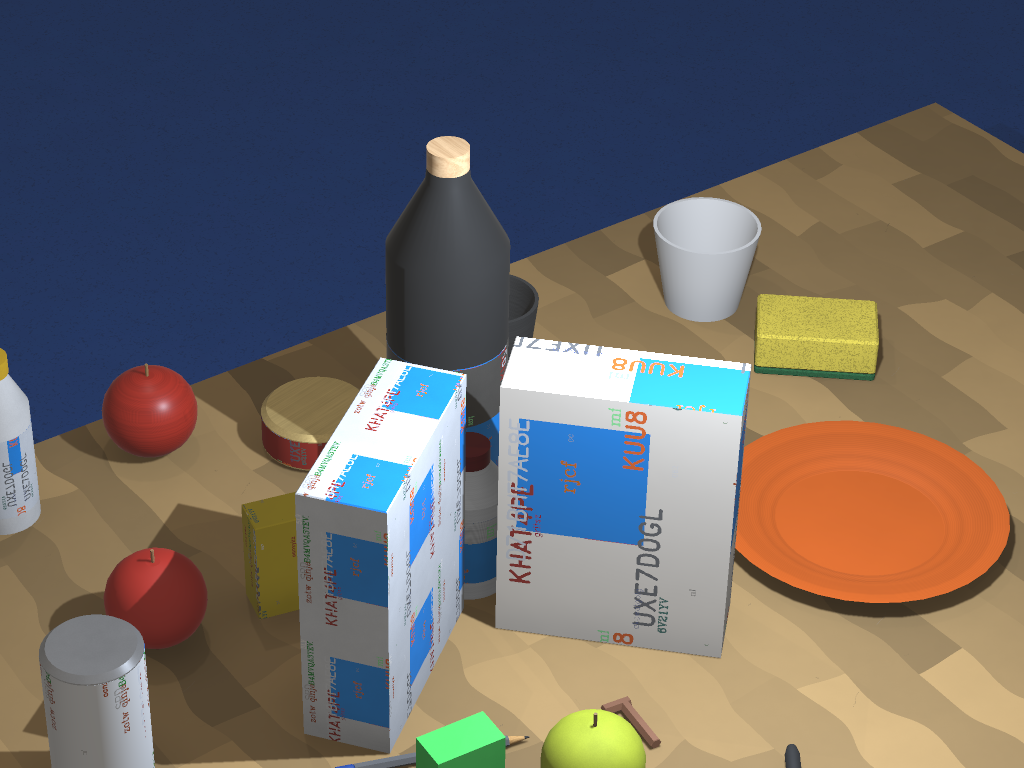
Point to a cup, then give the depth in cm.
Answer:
(705, 255), 208.6 cm

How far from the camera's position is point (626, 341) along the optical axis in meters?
2.114

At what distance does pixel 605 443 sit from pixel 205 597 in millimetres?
306

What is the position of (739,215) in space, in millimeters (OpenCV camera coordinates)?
(191, -142, 2149)

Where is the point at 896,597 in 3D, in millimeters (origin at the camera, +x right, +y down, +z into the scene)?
(275, 153, 1827)

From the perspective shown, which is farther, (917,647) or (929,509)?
(929,509)

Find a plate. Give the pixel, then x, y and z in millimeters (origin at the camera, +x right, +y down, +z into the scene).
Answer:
[867,512], at (268, 97, 1927)

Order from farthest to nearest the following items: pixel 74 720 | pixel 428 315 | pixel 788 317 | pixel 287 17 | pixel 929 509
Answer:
pixel 287 17, pixel 788 317, pixel 929 509, pixel 428 315, pixel 74 720

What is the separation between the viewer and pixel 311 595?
1650 millimetres

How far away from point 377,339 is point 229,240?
131.6 centimetres

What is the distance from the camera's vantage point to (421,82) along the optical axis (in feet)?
12.315

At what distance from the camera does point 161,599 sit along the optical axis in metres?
1.751

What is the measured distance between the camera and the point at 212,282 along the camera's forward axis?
3.307m

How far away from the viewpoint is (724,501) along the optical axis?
5.627 ft

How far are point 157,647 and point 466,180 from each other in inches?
15.26

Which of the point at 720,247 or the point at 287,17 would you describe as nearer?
the point at 720,247

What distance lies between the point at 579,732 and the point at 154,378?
49.3cm

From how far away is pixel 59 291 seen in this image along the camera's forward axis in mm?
3283

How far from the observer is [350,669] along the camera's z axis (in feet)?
5.501
